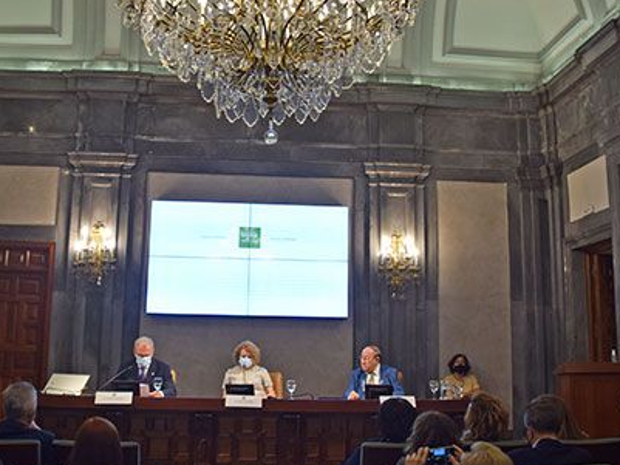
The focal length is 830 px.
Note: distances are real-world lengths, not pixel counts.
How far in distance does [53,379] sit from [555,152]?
18.1ft

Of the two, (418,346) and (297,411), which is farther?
(418,346)

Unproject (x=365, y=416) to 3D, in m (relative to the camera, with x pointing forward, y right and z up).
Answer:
(6.20, 0.41, -1.37)

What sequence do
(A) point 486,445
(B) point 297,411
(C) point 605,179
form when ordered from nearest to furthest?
(A) point 486,445, (B) point 297,411, (C) point 605,179

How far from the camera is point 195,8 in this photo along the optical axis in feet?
17.3

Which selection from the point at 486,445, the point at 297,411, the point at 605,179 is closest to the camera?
the point at 486,445

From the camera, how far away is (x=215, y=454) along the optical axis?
19.9 feet

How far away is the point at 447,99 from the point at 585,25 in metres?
1.59

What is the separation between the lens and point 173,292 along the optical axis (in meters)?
8.22

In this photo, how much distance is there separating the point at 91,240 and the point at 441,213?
362 cm

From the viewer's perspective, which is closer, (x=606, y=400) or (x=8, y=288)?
(x=606, y=400)

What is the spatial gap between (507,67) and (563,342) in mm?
3092

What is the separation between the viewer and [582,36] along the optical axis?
27.0 feet

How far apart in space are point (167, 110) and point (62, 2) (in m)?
1.58

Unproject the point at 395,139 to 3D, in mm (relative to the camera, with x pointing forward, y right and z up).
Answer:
(8751, 905, 987)

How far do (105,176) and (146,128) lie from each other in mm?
663

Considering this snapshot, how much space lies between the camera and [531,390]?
8553 millimetres

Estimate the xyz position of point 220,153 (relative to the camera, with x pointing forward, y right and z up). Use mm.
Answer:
(8586, -935, 823)

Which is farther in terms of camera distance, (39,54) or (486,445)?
(39,54)

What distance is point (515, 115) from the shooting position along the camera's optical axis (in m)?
9.04

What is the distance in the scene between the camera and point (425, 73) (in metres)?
9.04

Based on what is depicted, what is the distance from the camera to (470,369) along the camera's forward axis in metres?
8.49

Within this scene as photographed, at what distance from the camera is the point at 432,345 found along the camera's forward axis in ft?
27.9
